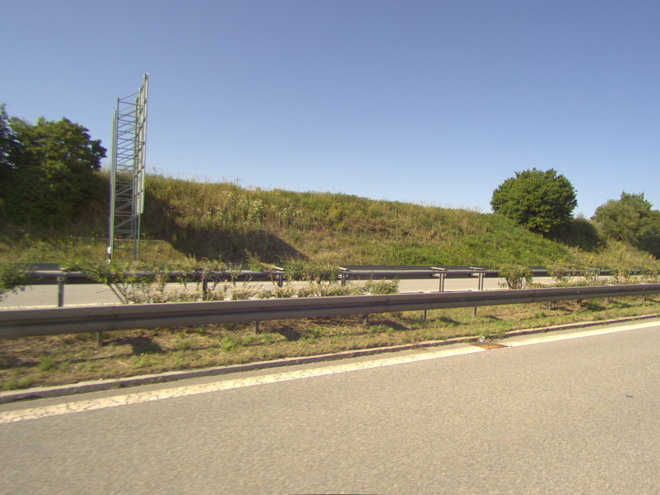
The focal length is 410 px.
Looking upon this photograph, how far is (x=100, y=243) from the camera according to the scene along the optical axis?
65.4 feet

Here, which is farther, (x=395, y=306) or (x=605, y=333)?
(x=605, y=333)

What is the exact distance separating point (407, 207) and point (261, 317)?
1184 inches

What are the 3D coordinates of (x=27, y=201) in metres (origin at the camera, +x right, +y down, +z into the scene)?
(-14.27, -2.11, 19.48)

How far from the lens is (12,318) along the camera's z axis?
439 cm

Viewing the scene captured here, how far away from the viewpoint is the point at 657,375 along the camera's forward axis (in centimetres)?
508

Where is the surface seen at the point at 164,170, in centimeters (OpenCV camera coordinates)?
(-1025, -457, 2553)

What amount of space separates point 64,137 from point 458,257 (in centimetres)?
2591

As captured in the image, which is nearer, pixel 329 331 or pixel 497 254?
pixel 329 331

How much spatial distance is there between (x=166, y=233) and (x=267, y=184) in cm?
960

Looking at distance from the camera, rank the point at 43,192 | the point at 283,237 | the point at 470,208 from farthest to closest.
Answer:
the point at 470,208, the point at 283,237, the point at 43,192

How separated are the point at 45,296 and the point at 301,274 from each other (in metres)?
3.94

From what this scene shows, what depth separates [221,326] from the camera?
6103 millimetres

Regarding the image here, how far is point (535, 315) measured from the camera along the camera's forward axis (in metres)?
8.82

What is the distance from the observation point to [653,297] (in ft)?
39.9

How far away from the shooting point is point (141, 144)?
1753 centimetres

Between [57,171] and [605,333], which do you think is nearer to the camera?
[605,333]

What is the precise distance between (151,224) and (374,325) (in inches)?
746

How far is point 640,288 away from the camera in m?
11.3

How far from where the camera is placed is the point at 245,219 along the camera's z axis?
25.4m

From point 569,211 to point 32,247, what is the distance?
4516 centimetres

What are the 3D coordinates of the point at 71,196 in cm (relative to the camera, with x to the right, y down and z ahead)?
(-1319, -250, 2107)

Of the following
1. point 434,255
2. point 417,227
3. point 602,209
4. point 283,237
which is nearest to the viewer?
point 283,237
